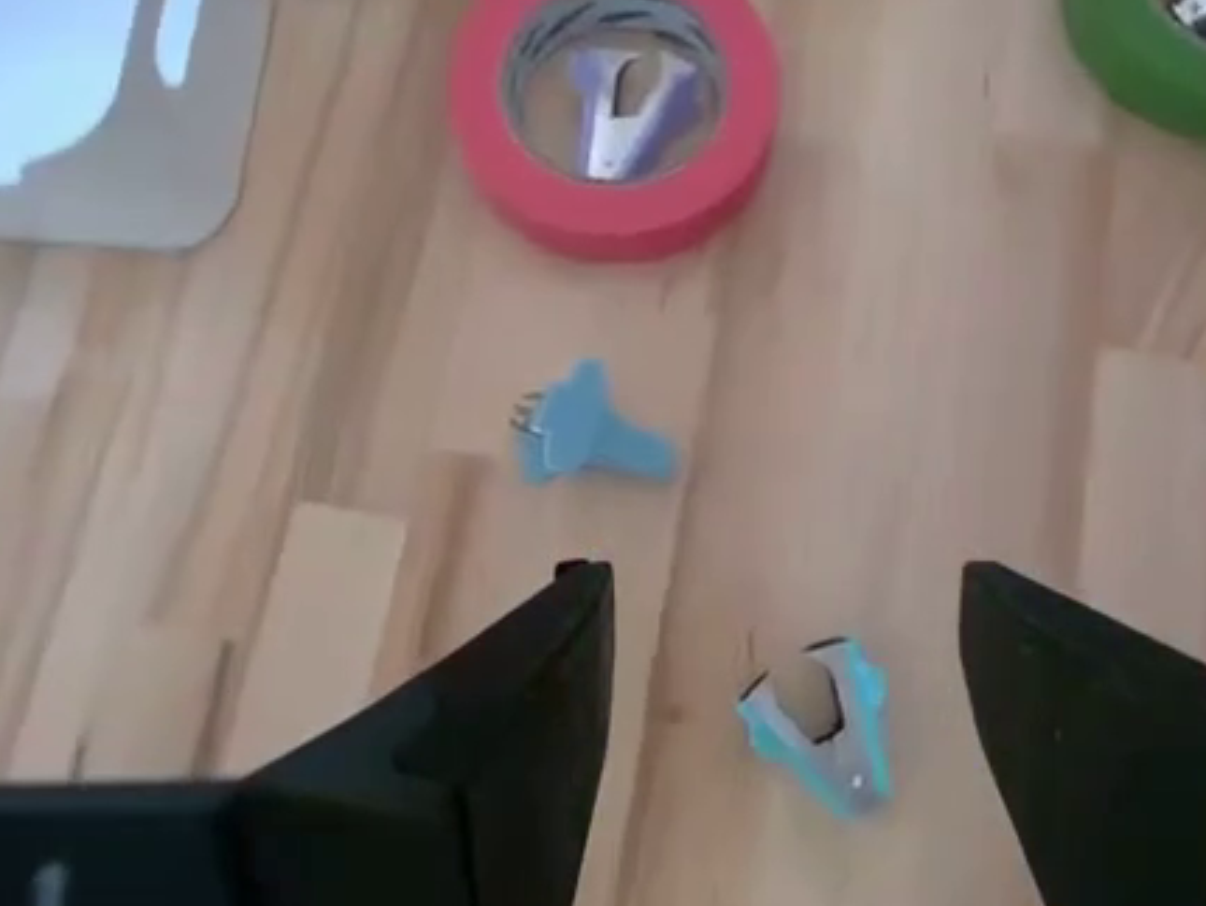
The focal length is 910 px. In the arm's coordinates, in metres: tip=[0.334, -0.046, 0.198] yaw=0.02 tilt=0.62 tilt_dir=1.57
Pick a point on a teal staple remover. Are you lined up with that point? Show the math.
Teal staple remover: at (825, 725)
Spot straight below the gripper: (737, 669)
Gap right in the image: about 0.030 m
Gap up in the image: about -0.019 m
Image right, in the arm's axes = (cos(yaw), sin(yaw)) = (cos(0.02), sin(0.02)) = (1.000, 0.020)
Image up, in the arm's axes = (-sin(yaw), cos(yaw)) = (-0.020, 1.000)
Move = gap right * image right + gap up * image up = 0.030 * (1.000, 0.020) + (-0.019) * (-0.020, 1.000) = (0.030, -0.018) m
New position = tip + move = (0.334, -0.046) + (0.030, -0.018) = (0.364, -0.064) m
Distance to move = sqrt(0.030^2 + (-0.018)^2) = 0.035 m
Lined up (within 0.02 m)? 0.035 >= 0.02, so no
